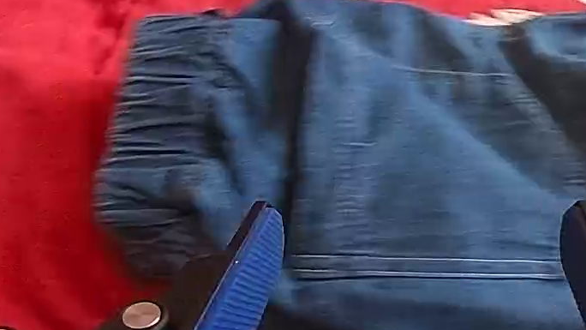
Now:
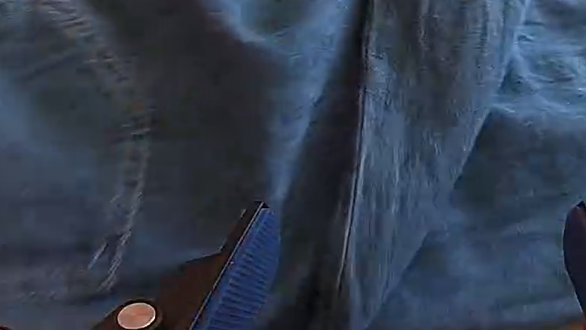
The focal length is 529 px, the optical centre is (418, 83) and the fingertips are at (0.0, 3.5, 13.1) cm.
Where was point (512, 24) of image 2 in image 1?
out of view
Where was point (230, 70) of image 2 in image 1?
out of view
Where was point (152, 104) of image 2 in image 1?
[584, 164]
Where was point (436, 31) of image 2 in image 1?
out of view
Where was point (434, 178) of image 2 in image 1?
out of view
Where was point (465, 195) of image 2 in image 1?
out of view
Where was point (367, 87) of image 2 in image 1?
out of view
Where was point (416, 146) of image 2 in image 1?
out of view
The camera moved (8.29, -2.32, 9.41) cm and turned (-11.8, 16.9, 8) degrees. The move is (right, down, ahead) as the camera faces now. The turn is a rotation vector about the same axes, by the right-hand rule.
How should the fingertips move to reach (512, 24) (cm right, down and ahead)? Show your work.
Match in image 1: out of view, so can't triangulate
Depth ≈ 19.5 cm
Right of the camera = (x - centre x) * depth / focal length = (512 - 418) * 19.5 / 529 = 3.5 cm
Down from the camera = (y - centre y) * depth / focal length = (24 - 83) * 19.5 / 529 = -2.2 cm
From the fingertips = (right, down, depth) - fingertips = (3.5, -2.2, 19.5) - (0.0, 3.5, 13.1) = (3.5, -5.7, 6.4) cm
Between the fingers? no
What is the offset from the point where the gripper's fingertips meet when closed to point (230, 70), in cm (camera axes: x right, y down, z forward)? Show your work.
Match in image 1: out of view, so can't triangulate
Depth ≈ 14.4 cm
Right of the camera ≈ -5.4 cm
Down from the camera ≈ -0.4 cm
From the fingertips = (right, down, depth) - fingertips = (-5.4, -0.4, 14.4) - (0.0, 3.5, 13.1) = (-5.4, -3.9, 1.3) cm
Between the fingers? no
